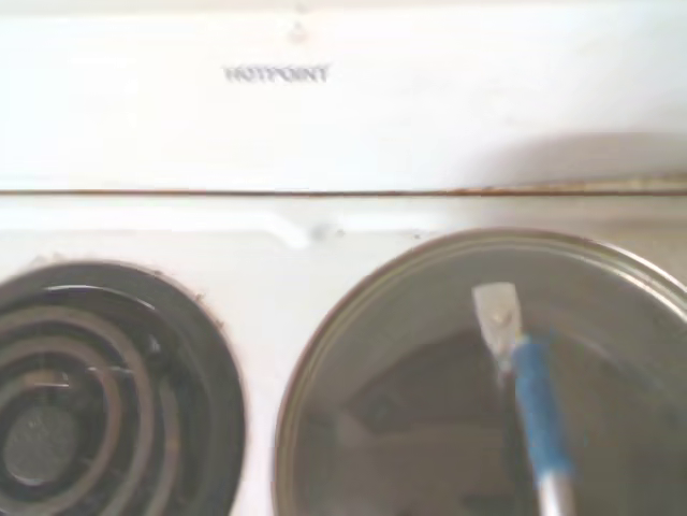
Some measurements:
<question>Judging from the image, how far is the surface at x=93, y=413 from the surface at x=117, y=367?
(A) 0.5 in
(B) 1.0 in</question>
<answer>B</answer>
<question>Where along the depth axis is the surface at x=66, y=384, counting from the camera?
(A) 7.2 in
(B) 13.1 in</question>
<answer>B</answer>
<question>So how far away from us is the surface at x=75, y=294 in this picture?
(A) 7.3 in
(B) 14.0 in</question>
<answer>B</answer>
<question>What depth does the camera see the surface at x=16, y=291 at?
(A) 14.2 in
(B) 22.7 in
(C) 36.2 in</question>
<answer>A</answer>
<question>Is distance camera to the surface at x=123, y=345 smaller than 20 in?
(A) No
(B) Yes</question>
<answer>B</answer>
